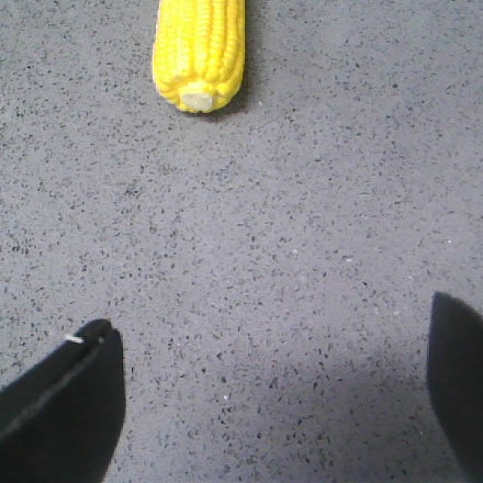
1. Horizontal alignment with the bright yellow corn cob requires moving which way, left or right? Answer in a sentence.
Measured against the claw, the bright yellow corn cob lies left.
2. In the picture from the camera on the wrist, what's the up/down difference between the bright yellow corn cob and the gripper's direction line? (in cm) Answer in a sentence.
Seen from the wrist camera, the bright yellow corn cob sits off the gripper axis vertically, at 5.6 cm up.
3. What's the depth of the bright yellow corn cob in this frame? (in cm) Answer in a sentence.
The z-distance from the camera to the bright yellow corn cob is 29.4 cm.
